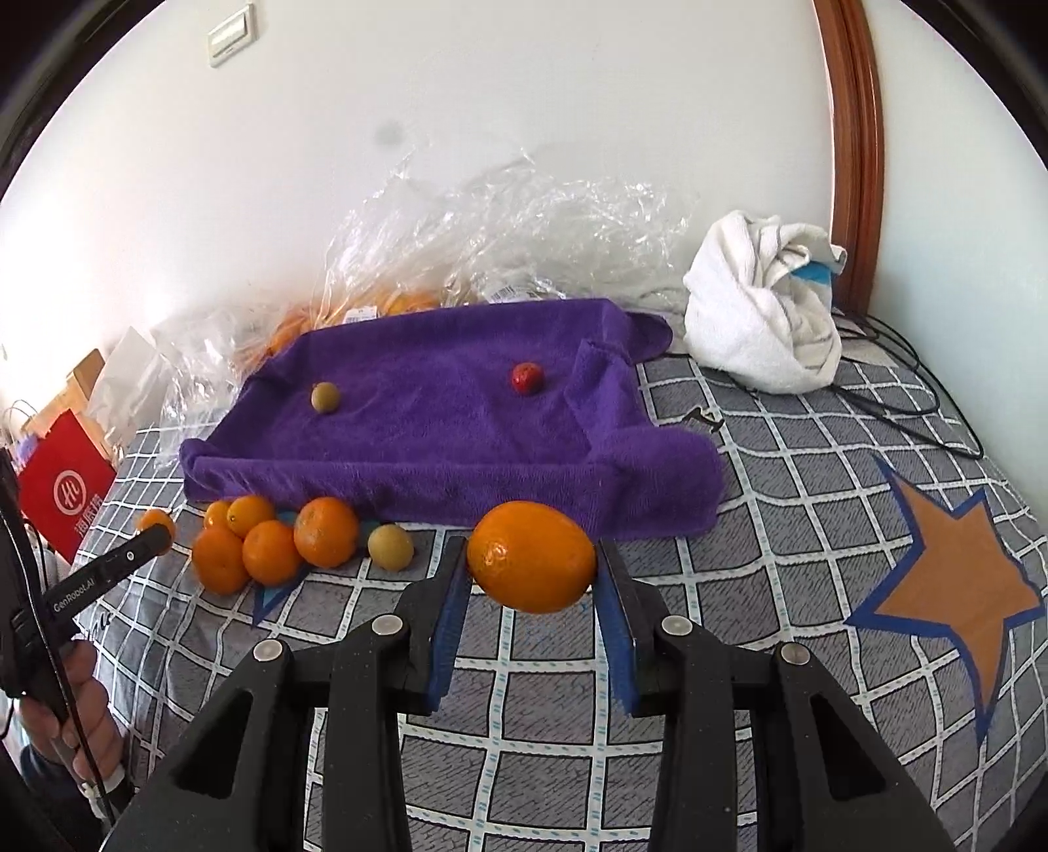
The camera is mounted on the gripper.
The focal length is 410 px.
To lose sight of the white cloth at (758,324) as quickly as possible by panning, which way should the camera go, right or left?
left
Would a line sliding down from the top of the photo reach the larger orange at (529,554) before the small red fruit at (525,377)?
no
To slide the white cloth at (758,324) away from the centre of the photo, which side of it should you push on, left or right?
left
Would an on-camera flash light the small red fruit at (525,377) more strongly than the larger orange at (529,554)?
no
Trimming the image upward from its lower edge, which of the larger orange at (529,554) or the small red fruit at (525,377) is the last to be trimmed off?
the small red fruit
